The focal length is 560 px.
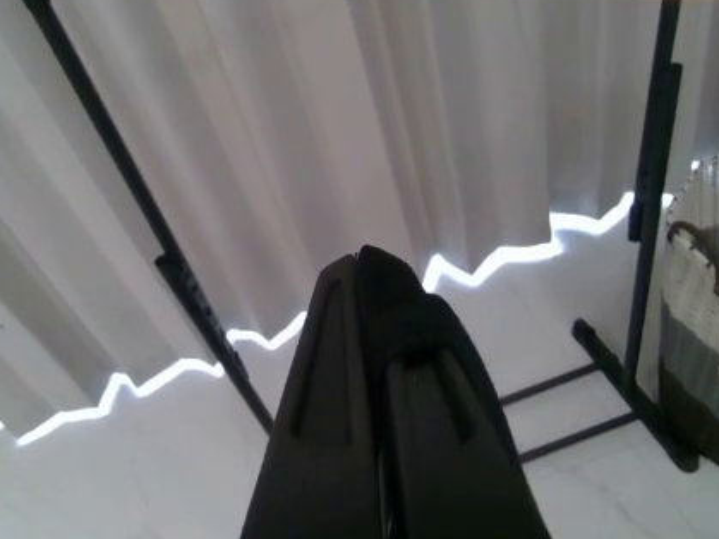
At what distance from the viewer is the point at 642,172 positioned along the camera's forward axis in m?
0.915

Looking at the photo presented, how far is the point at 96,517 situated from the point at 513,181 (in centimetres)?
135.8

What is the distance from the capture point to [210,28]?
3.591 ft

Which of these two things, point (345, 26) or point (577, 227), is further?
point (577, 227)

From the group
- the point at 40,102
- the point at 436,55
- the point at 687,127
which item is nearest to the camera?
the point at 40,102

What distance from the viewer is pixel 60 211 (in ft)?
4.024

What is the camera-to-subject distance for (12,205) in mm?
1183

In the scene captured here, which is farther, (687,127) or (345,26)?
(687,127)

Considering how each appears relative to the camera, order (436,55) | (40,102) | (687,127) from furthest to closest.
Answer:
(687,127) → (436,55) → (40,102)

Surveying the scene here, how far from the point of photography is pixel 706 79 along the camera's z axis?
1.498m

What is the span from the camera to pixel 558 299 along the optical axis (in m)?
1.504

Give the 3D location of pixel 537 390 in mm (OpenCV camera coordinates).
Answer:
(411, 281, 1327)

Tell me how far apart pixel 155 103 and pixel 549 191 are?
3.407 ft

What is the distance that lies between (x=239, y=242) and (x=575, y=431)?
2.940 ft

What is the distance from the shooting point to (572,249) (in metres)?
1.607

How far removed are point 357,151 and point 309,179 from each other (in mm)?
132

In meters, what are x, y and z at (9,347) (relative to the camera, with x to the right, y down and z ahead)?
(-0.909, 0.203, 1.379)

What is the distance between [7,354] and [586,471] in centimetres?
141.5

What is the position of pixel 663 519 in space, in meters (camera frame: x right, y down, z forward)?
(0.570, 0.471, 1.086)

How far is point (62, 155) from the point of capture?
3.731 ft

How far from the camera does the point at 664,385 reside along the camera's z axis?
1179mm

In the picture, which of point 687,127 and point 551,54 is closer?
point 551,54

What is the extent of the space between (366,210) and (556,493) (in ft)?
2.553
